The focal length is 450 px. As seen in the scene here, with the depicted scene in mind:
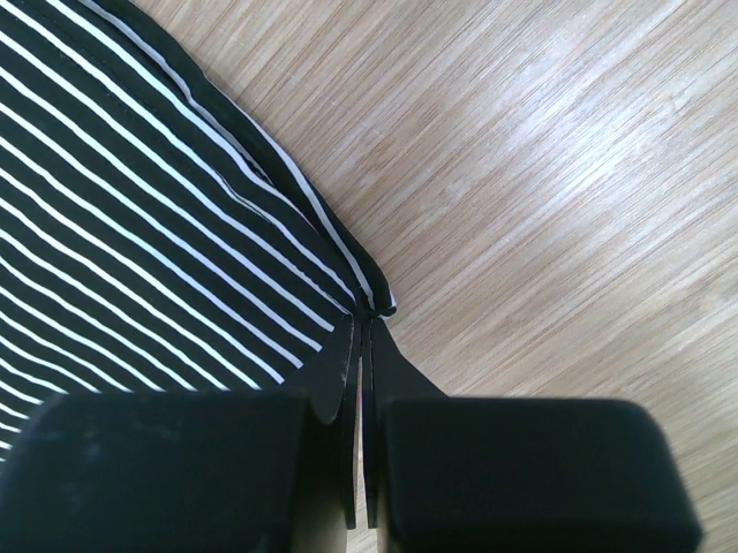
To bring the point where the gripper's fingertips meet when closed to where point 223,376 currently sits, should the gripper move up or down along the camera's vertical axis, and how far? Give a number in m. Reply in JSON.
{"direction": "down", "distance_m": 0.020}

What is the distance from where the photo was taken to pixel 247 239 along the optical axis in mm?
149

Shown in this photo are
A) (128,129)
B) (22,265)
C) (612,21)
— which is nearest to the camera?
(612,21)

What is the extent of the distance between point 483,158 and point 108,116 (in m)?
0.118

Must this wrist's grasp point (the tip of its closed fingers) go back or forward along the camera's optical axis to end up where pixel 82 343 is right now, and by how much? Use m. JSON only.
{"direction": "forward", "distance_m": 0.025}

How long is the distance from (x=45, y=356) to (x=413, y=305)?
149mm

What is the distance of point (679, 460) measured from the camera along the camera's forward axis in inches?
6.14

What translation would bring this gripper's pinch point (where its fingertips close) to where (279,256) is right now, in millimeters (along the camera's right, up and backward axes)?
(-27, 25, -1)

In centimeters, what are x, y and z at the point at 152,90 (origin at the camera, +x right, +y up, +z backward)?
(-6.7, 5.7, -13.7)

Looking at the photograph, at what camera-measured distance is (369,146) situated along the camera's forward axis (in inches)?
5.40

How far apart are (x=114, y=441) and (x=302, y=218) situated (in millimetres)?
116

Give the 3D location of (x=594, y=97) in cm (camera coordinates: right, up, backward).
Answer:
(6.2, 5.0, -12.5)

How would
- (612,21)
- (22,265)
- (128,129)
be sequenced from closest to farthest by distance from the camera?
(612,21)
(128,129)
(22,265)

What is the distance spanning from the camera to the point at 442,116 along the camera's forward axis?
5.19 inches

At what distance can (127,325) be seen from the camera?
16.8 cm

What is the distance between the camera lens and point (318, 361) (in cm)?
10.3

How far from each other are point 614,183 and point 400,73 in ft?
0.230

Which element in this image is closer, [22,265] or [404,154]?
[404,154]

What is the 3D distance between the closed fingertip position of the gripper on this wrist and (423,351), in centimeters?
2.3

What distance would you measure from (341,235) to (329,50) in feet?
0.179

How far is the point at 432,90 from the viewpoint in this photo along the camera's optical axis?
0.426 feet

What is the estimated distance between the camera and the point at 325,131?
13.7 cm

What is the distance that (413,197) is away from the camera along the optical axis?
0.140 meters

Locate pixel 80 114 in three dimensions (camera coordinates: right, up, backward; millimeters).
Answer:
(-93, 52, -143)

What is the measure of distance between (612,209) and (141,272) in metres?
0.157

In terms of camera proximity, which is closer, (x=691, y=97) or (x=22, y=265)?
(x=691, y=97)

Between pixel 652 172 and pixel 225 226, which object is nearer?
pixel 652 172
